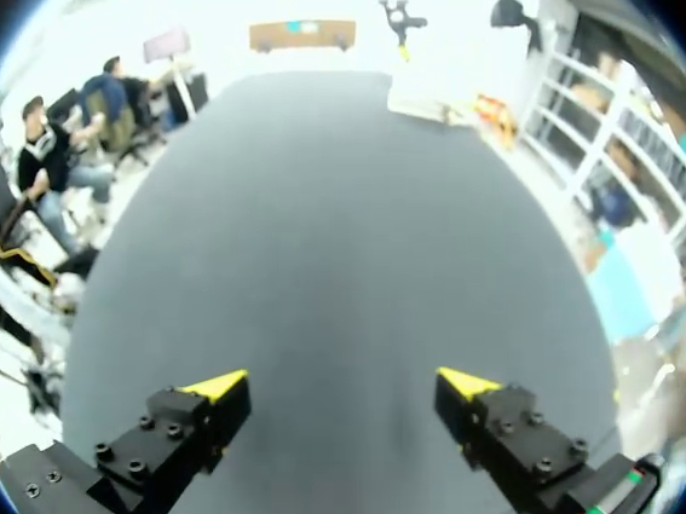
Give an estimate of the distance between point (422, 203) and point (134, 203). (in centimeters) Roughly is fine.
I get 41 cm.
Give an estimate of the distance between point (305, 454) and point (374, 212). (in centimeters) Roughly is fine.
I get 25 cm.
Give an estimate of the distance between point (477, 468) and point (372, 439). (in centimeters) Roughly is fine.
I get 12 cm.
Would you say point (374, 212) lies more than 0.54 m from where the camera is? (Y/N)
N
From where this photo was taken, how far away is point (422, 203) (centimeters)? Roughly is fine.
The camera is 31 cm from point (422, 203).
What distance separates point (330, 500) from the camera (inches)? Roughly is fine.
About 5 in from the camera.
